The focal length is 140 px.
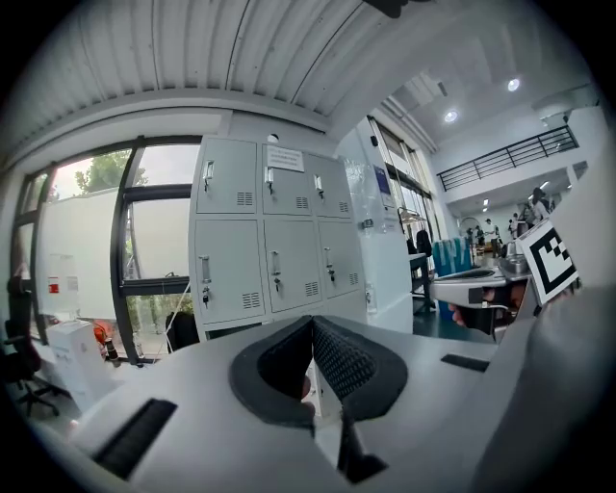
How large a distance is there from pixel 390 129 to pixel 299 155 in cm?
476.2

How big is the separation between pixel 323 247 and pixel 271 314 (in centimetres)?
41.2

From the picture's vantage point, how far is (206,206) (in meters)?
0.52

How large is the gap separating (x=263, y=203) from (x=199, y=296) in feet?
1.56

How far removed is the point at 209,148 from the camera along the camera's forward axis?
0.54m

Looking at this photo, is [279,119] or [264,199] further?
[279,119]

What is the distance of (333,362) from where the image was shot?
3.01 inches

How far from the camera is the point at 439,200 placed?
3897 millimetres

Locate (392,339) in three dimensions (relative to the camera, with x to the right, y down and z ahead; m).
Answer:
(0.046, 0.052, 0.066)

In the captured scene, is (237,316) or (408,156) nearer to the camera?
(237,316)

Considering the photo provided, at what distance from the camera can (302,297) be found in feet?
2.18

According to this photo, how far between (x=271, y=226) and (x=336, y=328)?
607 mm

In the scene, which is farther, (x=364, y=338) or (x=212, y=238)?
(x=212, y=238)

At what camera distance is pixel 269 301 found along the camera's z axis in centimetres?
58.9

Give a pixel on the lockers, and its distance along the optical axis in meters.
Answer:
(273, 241), 0.639 meters

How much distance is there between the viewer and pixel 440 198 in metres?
3.93

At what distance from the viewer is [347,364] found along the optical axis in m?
0.07

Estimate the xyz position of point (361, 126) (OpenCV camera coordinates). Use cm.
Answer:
(90.9, -210.0, 205.8)
